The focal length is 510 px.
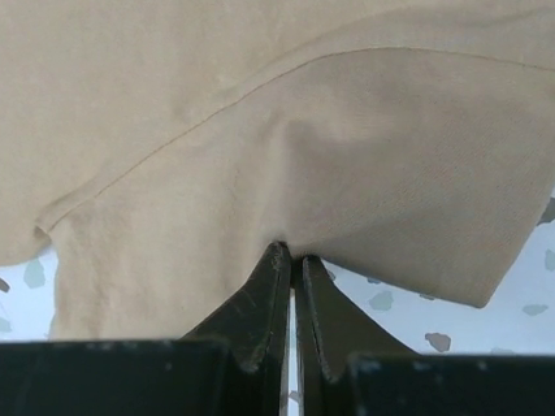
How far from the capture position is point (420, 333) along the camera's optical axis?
8.11 inches

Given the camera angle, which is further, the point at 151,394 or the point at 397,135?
the point at 397,135

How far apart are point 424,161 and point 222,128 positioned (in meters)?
0.07

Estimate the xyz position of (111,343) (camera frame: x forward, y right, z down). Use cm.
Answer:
(3.5, -1.1, 0.9)

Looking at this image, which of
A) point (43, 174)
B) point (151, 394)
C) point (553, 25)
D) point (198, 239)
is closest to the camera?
point (151, 394)

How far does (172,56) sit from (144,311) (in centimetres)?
10.3

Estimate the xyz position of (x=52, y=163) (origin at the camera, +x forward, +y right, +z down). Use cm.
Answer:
(22.3, -9.7, -1.9)

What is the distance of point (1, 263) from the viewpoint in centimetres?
25.4

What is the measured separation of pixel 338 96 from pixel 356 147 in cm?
1.8

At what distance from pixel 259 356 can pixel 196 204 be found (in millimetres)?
132

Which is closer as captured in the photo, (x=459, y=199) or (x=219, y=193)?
(x=459, y=199)

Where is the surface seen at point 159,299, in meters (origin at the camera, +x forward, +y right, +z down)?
(0.213, -0.048, 0.037)

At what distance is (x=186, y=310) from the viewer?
210mm

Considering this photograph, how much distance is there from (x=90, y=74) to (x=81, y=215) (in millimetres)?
59

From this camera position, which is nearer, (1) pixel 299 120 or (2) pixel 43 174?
(1) pixel 299 120

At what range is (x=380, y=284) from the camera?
7.99 inches

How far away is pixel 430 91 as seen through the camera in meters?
0.16

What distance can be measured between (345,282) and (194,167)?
7.5 cm

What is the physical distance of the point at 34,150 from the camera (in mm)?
223

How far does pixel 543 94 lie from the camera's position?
0.15m

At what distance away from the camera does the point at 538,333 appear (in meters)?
0.19

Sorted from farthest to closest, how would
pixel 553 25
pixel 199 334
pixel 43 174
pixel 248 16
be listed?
pixel 43 174, pixel 248 16, pixel 553 25, pixel 199 334

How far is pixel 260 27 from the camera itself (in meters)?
0.17
